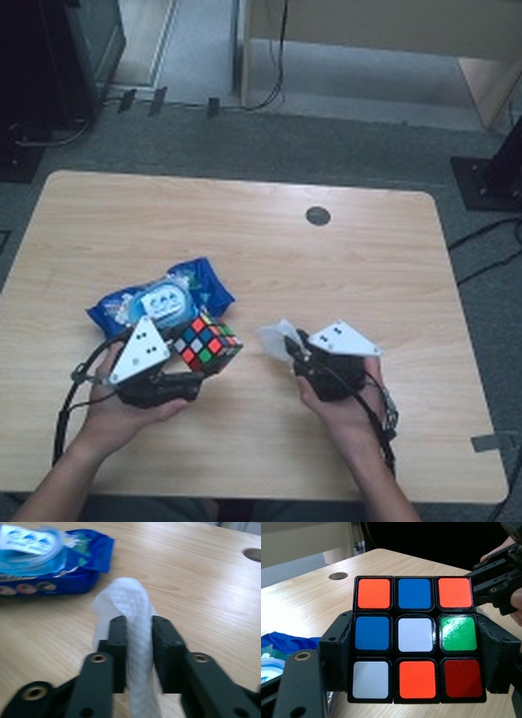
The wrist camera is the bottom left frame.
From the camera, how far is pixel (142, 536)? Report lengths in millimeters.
approx. 350mm
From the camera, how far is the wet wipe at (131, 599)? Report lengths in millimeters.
approx. 101mm
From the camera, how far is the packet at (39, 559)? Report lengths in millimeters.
approx. 215mm
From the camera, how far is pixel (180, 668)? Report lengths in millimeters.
approx. 75mm
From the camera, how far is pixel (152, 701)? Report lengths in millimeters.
approx. 83mm
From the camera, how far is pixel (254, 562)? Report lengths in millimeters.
approx. 299mm
